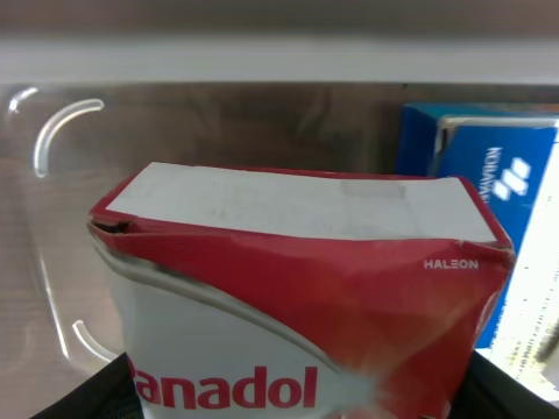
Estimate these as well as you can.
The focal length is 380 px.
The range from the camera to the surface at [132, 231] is 6 centimeters.
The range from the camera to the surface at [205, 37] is 11 centimeters.
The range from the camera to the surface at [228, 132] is 12 centimeters.
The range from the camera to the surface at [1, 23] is 10 centimeters.
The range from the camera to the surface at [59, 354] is 15 centimeters.
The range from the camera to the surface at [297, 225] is 6 centimeters.
